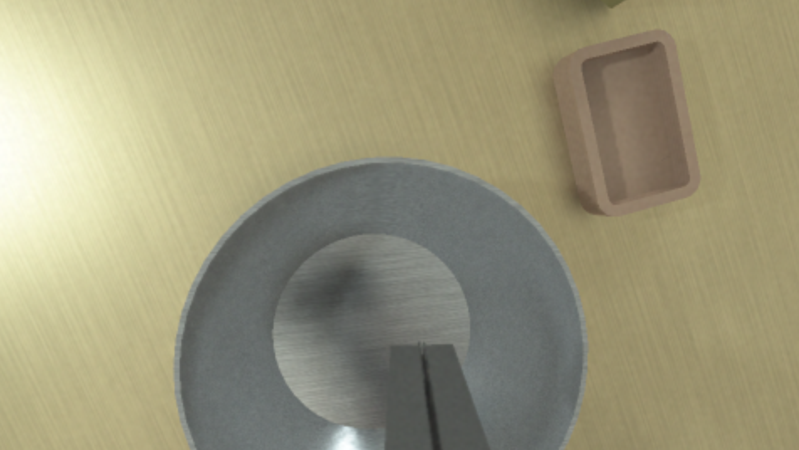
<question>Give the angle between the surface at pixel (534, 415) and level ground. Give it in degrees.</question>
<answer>64</answer>
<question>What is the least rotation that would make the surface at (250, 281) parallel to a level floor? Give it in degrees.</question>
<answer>54</answer>
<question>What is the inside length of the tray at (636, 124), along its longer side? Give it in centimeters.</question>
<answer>6.1</answer>
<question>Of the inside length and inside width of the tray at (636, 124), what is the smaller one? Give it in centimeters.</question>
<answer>3.7</answer>
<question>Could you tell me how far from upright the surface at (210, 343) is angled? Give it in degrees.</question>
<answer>29</answer>
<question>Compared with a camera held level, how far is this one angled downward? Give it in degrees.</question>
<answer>80</answer>
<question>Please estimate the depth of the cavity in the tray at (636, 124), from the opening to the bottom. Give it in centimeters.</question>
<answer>1.1</answer>
